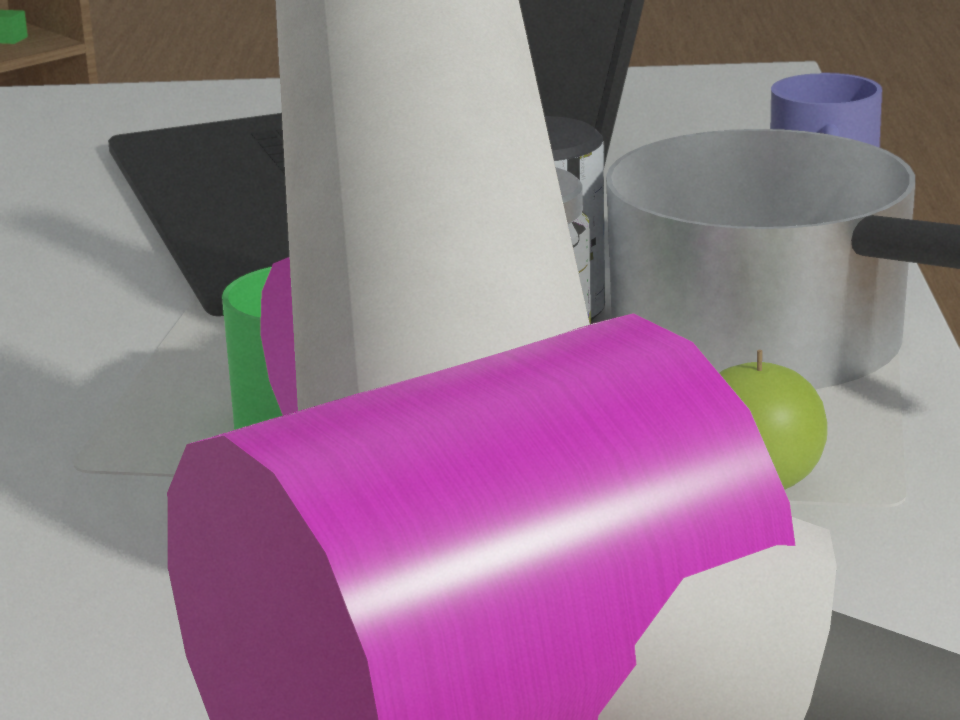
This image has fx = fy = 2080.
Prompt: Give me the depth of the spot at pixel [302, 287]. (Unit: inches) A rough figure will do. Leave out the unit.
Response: 21

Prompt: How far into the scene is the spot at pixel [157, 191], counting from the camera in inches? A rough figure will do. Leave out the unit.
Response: 56

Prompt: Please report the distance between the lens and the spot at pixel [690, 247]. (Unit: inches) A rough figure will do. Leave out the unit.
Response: 43

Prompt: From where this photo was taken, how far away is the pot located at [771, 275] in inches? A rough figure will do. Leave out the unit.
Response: 43

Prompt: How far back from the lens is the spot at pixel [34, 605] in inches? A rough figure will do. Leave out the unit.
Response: 37

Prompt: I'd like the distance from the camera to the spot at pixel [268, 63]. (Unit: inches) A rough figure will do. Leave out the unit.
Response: 164

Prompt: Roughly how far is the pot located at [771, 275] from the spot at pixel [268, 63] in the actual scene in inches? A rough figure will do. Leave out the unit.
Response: 125

